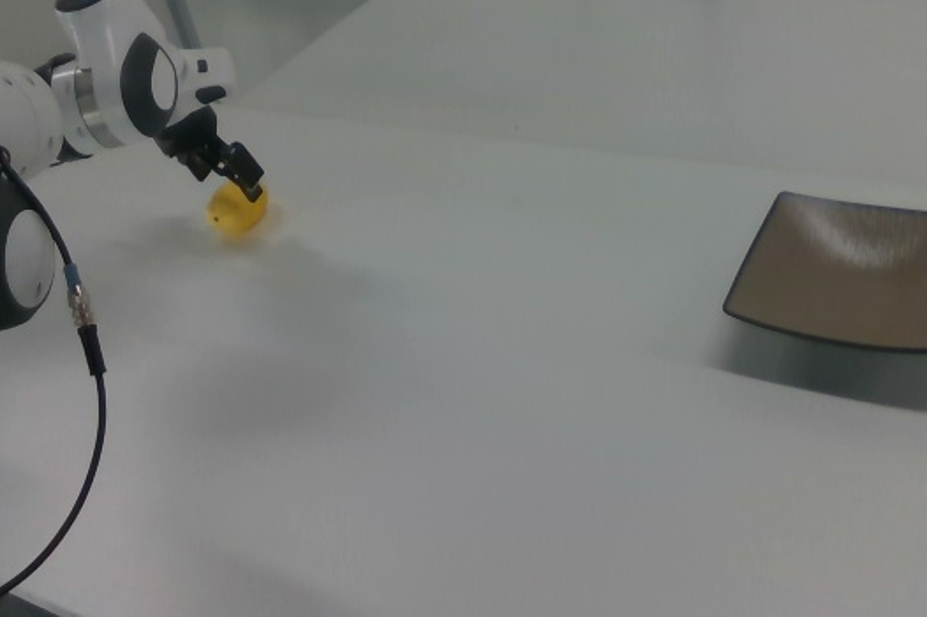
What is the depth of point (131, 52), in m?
1.097
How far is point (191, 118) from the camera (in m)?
1.241
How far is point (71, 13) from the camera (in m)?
1.093
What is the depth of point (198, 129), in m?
1.256
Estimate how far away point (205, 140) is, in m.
1.270
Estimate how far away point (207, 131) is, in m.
1.267
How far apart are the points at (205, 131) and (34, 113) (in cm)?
40.8
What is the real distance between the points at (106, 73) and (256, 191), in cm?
31.0
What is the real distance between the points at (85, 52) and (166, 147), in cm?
20.2
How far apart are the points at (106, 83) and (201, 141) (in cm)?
20.7
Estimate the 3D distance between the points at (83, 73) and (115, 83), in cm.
3.9
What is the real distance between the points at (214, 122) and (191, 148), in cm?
4.2
